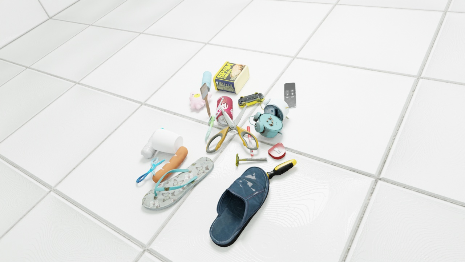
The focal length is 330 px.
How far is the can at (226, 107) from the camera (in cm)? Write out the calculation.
Edge pixels: (224, 96), (224, 126)
True span parallel to the image plane ≈ 11.7 cm
Span in pixels = 126 - 96 = 30 px
Depth = focal length · true span / span in pixels = 330 · 11.7 / 30 = 128.7 cm
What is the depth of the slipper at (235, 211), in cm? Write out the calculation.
Edge pixels: (264, 170), (212, 241)
True span parallel to the image plane ≈ 25.2 cm
Span in pixels = √((264 - 212)² + (241 - 170)²) = 88 px
Depth = focal length · true span / span in pixels = 330 · 25.2 / 88 = 94.5 cm
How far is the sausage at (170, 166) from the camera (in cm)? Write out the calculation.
Edge pixels: (187, 148), (154, 182)
True span parallel to the image plane ≈ 16.2 cm
Span in pixels = √((187 - 154)² + (182 - 148)²) = 47 px
Depth = focal length · true span / span in pixels = 330 · 16.2 / 47 = 113.7 cm
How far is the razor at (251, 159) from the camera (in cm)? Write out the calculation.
Edge pixels: (236, 155), (267, 160)
True span parallel to the image plane ≈ 10.6 cm
Span in pixels = √((267 - 236)² + (160 - 155)²) = 31 px
Depth = focal length · true span / span in pixels = 330 · 10.6 / 31 = 112.8 cm
